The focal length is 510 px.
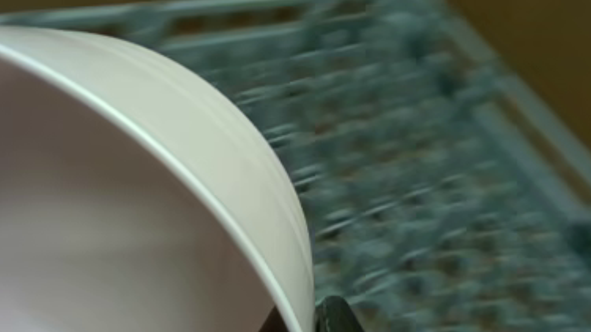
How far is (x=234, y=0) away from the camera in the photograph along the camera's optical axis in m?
0.472

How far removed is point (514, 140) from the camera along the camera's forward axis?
1.697 feet

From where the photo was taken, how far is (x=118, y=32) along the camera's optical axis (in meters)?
0.421

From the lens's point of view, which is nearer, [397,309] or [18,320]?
[18,320]

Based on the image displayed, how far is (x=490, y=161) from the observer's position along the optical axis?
0.503 metres

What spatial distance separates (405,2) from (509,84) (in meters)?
0.148

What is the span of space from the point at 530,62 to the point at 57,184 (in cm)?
56.8

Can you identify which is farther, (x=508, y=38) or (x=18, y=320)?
(x=508, y=38)

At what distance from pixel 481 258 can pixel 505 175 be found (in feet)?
0.336

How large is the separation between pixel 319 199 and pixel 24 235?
12.32 inches

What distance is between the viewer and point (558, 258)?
0.456 metres

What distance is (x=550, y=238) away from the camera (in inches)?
18.39

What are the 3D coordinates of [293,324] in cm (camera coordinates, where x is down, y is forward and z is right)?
(2.2, 7.2, 0.0)

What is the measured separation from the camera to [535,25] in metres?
0.555

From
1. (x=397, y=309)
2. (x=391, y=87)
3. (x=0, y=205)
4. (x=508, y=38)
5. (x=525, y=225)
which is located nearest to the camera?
(x=0, y=205)

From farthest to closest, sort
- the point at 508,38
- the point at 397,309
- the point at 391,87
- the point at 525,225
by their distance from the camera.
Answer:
1. the point at 508,38
2. the point at 391,87
3. the point at 525,225
4. the point at 397,309

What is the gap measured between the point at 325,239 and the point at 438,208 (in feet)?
0.381

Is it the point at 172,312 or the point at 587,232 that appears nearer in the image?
the point at 172,312

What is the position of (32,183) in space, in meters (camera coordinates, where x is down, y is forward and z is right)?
(0.004, 0.124, -0.063)

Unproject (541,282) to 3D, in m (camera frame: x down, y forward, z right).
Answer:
(0.100, 0.439, 0.212)

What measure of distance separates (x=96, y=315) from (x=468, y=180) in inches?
16.23

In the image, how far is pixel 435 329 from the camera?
395 mm

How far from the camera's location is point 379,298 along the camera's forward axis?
0.397m
